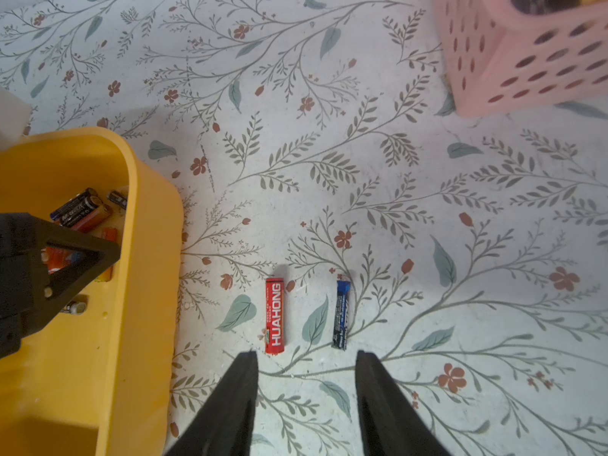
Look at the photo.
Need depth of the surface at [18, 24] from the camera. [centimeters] 32.7 cm
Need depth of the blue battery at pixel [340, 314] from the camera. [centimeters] 17.3 cm
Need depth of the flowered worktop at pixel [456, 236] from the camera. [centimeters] 17.7 cm
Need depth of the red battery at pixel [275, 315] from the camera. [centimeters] 17.9 cm
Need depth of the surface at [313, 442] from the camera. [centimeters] 17.2 cm
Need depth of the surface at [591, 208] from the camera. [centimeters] 16.3 cm
